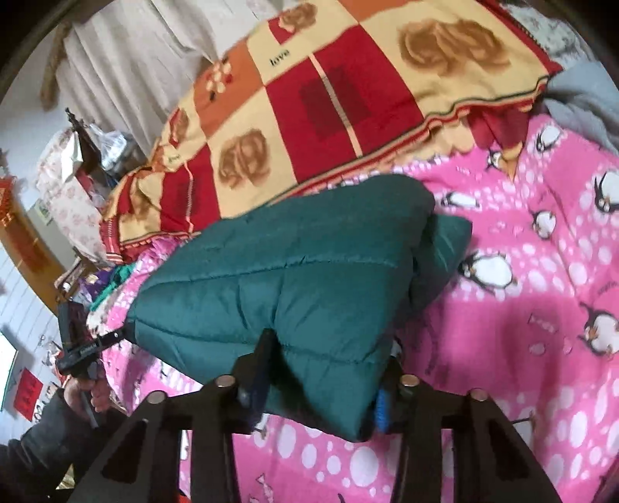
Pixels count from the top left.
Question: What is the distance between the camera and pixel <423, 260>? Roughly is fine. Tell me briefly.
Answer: Approximately 13 centimeters.

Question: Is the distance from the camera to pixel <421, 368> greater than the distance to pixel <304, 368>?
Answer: Yes

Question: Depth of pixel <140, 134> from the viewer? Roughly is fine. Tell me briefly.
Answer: Roughly 90 centimeters from the viewpoint.

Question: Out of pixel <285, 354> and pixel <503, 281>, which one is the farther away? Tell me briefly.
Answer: Pixel <503, 281>, I'd say.

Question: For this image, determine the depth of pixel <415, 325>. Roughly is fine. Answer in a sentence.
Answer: I'd say 16 centimeters.

